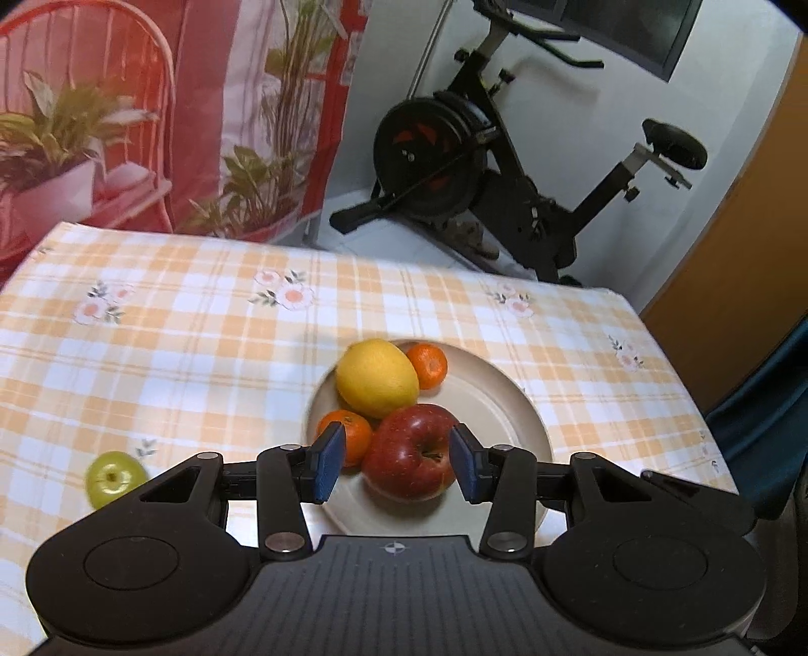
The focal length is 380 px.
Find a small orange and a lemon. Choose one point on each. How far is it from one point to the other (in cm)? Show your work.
Small orange: pixel (427, 358), depth ≈ 30.7 cm
Lemon: pixel (377, 381), depth ≈ 25.7 cm
Offset in the image plane ≈ 4.1 cm
Depth offset = 30.7 − 25.7 = 5.0 cm
Distance = √(offset in the image plane² + depth offset²) = √(4.1² + 5.0²) = 6.5 cm
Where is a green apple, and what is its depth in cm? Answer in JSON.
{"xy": [113, 472], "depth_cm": 16.9}
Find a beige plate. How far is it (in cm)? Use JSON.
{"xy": [475, 390], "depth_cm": 33.3}
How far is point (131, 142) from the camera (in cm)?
40.2
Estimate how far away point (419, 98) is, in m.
1.128
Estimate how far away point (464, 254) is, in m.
1.398
